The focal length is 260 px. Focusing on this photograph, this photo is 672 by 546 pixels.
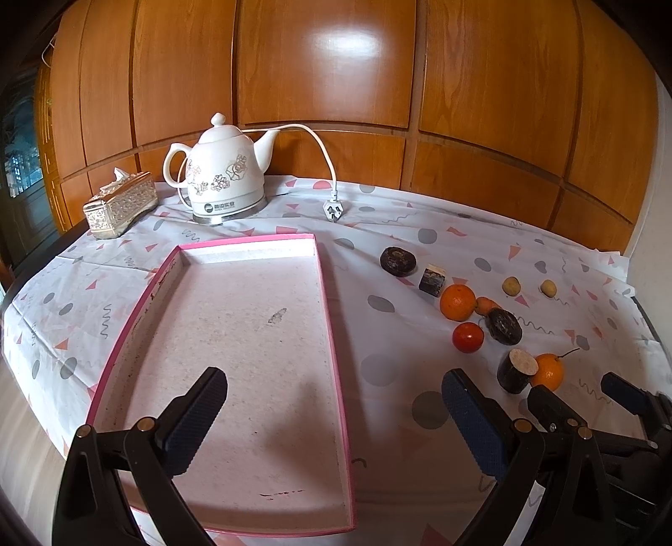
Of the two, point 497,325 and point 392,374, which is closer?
point 392,374

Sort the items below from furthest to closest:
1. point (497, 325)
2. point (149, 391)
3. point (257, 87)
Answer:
1. point (257, 87)
2. point (497, 325)
3. point (149, 391)

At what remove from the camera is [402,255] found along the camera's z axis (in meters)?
0.303

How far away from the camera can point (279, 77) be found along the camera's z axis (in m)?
0.384

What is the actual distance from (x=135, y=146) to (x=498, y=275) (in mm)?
961

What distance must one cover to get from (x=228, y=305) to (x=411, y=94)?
0.488 metres

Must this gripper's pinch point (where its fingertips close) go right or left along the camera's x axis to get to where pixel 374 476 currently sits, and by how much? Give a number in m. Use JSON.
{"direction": "right", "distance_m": 0.027}

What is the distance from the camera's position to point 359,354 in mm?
212

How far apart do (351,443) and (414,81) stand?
0.564 meters

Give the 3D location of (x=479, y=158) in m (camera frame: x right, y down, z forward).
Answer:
(0.302, -0.278, 0.419)

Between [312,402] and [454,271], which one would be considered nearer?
[312,402]

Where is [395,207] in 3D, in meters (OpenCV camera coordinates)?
(0.121, -0.167, 0.477)

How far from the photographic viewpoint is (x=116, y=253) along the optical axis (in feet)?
1.148

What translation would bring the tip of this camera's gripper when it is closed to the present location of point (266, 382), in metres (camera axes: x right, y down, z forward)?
(-0.051, 0.034, 0.055)

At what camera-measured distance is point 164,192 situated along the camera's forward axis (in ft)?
1.792

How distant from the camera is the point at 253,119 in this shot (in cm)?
45.2

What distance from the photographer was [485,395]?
0.596 ft

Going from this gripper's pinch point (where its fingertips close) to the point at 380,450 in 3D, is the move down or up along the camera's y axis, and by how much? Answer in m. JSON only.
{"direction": "down", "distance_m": 0.071}

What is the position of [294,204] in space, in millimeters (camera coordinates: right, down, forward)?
(-75, -169, 470)

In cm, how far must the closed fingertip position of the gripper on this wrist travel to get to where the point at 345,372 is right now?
7.4

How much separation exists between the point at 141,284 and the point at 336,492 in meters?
0.331

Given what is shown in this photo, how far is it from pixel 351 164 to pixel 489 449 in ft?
1.752

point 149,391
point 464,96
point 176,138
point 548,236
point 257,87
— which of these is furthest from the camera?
point 176,138

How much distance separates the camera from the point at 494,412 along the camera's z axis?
70mm

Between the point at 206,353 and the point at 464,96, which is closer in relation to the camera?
the point at 206,353

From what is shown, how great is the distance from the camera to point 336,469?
0.136 metres

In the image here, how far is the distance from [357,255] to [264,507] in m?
0.281
